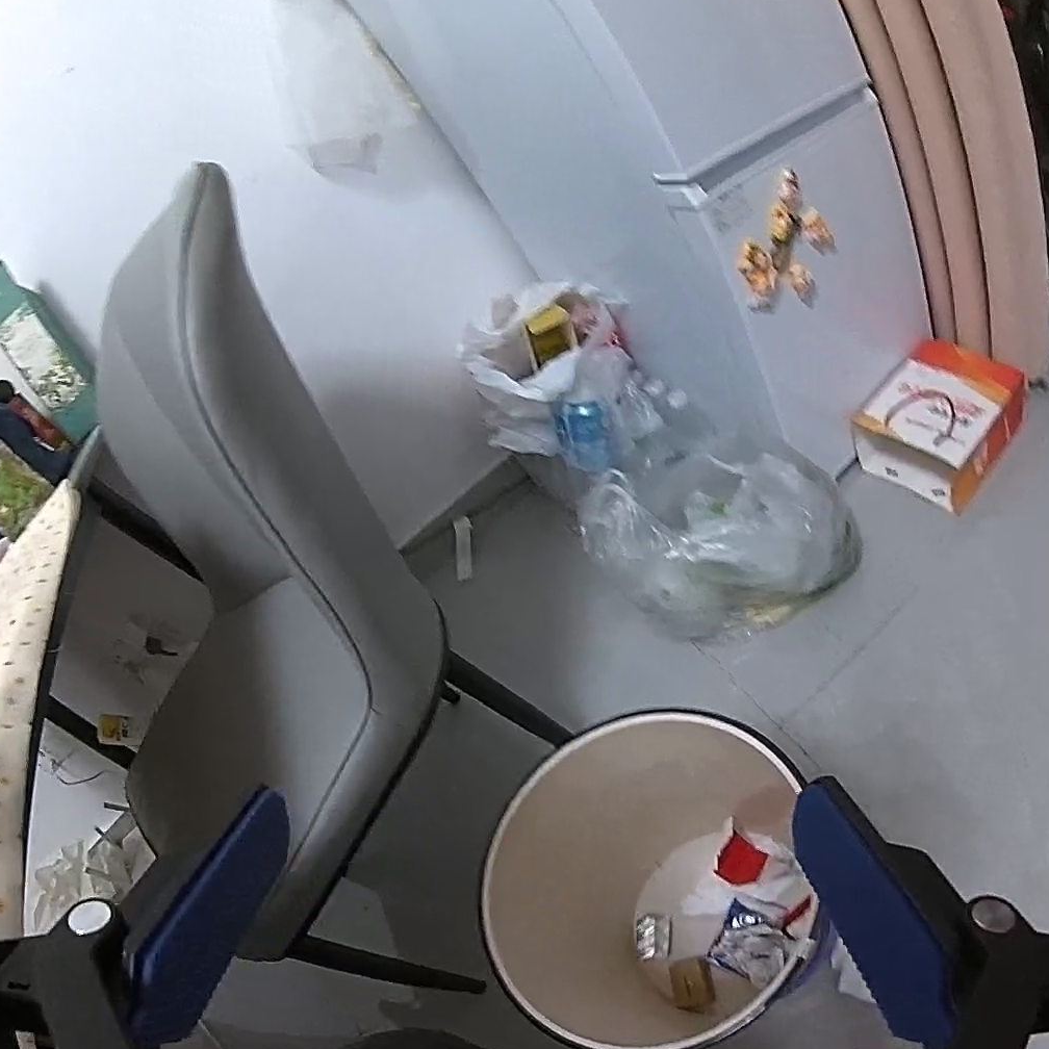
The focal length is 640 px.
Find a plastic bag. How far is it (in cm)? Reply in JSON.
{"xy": [719, 538], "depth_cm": 80.3}
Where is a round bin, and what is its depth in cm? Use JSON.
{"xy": [627, 800], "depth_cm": 52.0}
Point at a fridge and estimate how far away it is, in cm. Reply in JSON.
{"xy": [627, 58], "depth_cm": 47.7}
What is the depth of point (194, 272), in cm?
36.7
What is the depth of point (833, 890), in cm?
9.0
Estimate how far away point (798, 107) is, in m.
0.585
